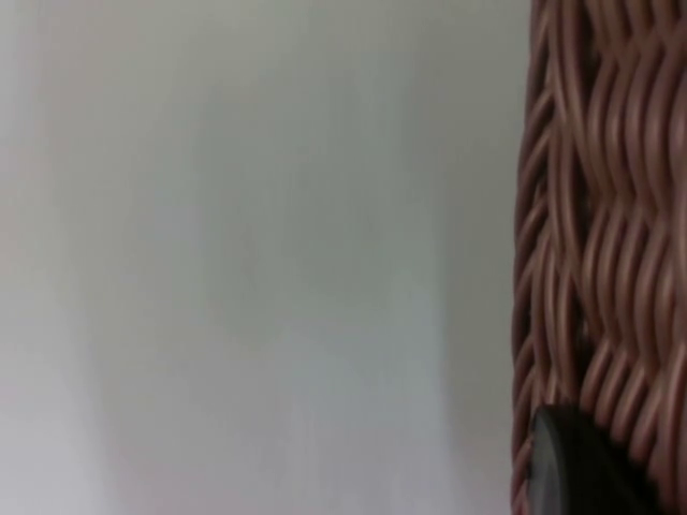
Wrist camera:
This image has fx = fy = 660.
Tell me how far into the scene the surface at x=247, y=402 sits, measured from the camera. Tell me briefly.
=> Estimated at 8.6 in.
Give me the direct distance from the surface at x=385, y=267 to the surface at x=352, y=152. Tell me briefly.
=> Looks like 1.7 in.
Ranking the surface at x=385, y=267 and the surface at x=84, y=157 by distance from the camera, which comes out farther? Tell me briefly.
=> The surface at x=385, y=267, I'd say.
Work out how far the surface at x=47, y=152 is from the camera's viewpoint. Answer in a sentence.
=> It's roughly 7.5 in from the lens.
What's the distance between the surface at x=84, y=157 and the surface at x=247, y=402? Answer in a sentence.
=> It's about 3.6 in.
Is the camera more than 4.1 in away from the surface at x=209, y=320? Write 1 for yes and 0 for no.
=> 1
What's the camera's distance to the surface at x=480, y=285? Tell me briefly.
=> 10.1 in.
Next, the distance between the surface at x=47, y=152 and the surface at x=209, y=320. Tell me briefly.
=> Just about 2.7 in.
